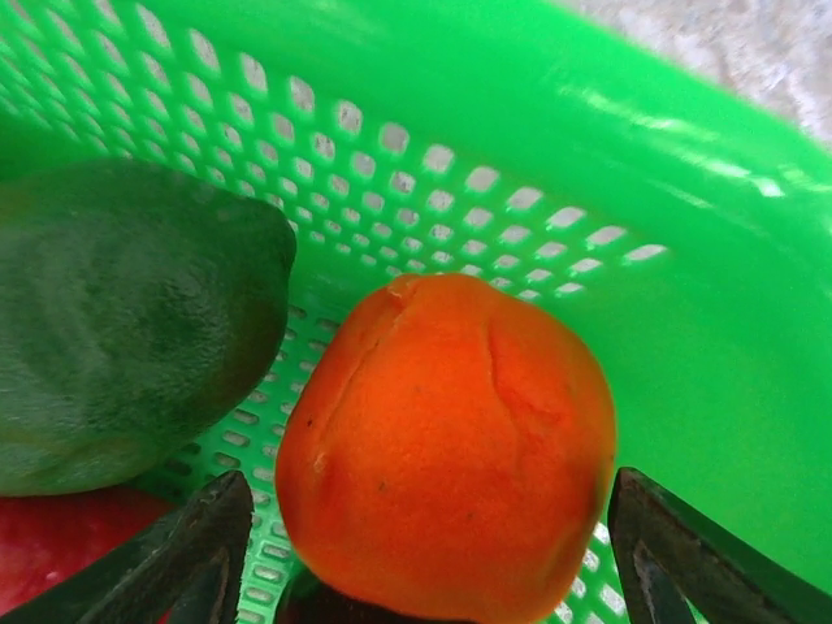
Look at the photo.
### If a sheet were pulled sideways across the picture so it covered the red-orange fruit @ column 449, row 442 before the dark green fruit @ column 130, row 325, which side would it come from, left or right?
Right.

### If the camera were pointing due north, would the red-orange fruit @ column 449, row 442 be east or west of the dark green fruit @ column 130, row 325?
East.

